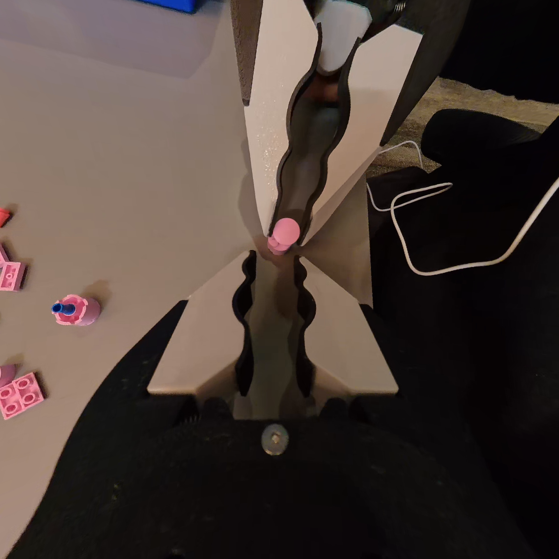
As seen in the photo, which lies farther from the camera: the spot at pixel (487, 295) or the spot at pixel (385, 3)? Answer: the spot at pixel (487, 295)
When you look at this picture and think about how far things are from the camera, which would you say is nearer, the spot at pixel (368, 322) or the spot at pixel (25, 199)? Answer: the spot at pixel (368, 322)
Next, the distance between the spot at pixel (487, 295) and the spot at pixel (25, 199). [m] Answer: approx. 0.276m
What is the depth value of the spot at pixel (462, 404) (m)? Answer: approx. 0.126m
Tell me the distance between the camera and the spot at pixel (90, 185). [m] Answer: approx. 0.152m
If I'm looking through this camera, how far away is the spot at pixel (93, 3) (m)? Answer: approx. 0.183m
